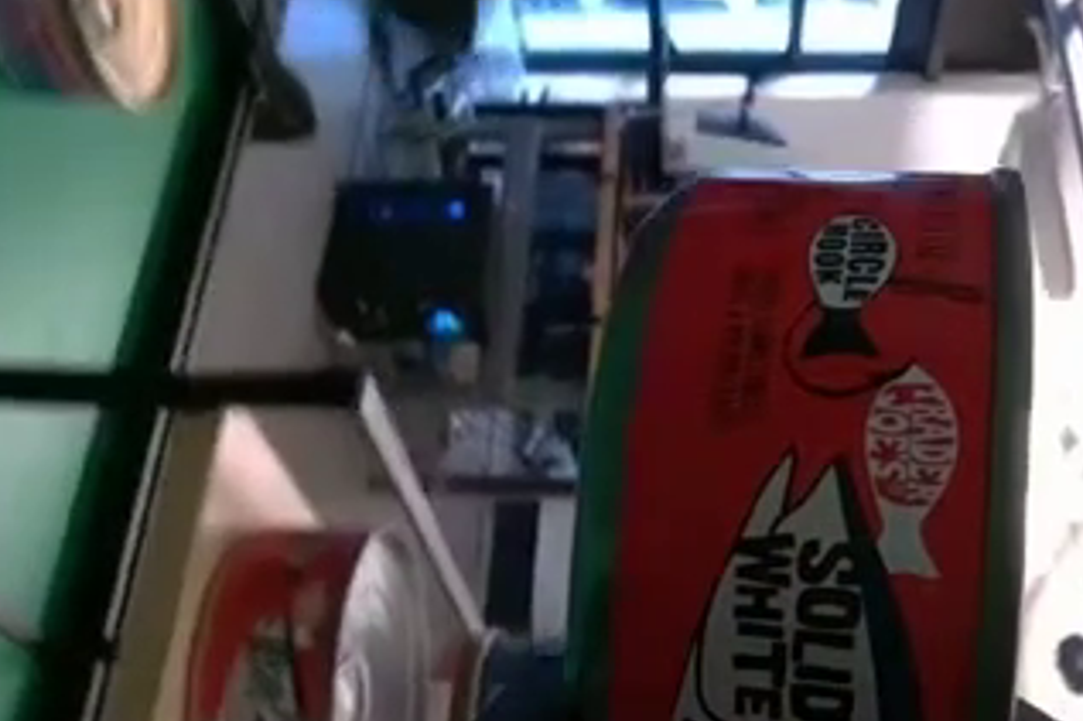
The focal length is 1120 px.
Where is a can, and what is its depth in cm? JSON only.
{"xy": [801, 486], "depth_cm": 8.2}
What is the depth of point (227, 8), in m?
0.577
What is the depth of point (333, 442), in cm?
27.2
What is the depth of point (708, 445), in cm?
8.4
